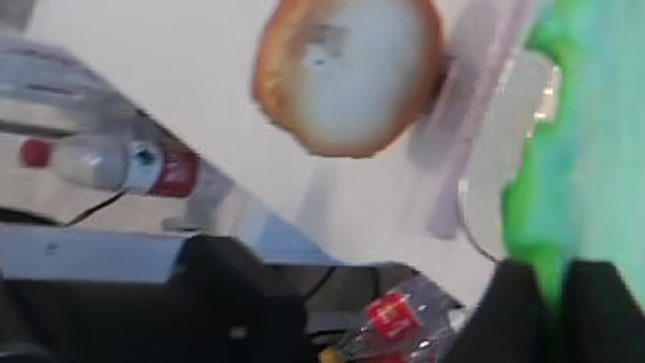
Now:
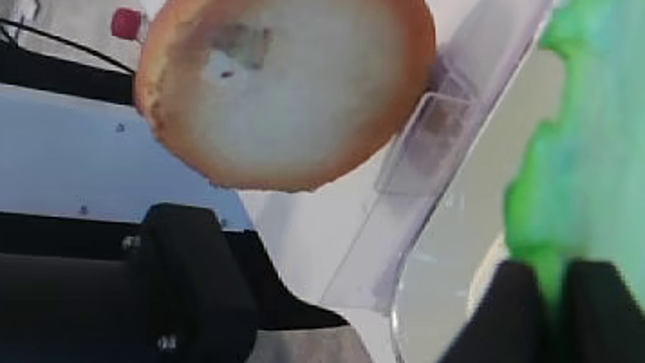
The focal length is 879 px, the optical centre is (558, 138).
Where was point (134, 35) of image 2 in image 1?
[46, 160]
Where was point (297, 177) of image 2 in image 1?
[362, 144]
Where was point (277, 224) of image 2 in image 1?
[315, 217]
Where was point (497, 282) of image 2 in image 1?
on the gripper
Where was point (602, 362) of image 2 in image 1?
on the gripper
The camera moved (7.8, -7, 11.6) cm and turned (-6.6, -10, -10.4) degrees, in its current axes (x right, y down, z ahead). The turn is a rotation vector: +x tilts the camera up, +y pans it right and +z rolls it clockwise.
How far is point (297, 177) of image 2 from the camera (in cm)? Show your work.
In image 1: (362, 144)
Lens distortion: small
With the camera's turn undone = (362, 144) rotated by (6.6, 10, 10.4) degrees = (528, 22)
Shift in x = 528 - 297 = 231 px
Pixels from centre = 528 - 558 = -30 px
Depth = (focal length * move right - pixels from centre * move ahead) / shift = (879 * 7.8 - (-30) * 11.6) / 231 = (6856.2 - (-348)) / 231 = 7204.2 / 231 = 31.2 cm
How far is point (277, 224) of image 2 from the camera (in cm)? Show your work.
In image 1: (315, 217)
Lens distortion: small
With the camera's turn undone = (315, 217) rotated by (6.6, 10, 10.4) degrees = (473, 85)
Shift in x = 473 - 277 = 196 px
Pixels from centre = 473 - 558 = -85 px
Depth = (focal length * move right - pixels from centre * move ahead) / shift = (879 * 7.8 - (-85) * 11.6) / 196 = (6856.2 - (-986)) / 196 = 7842.2 / 196 = 40.0 cm
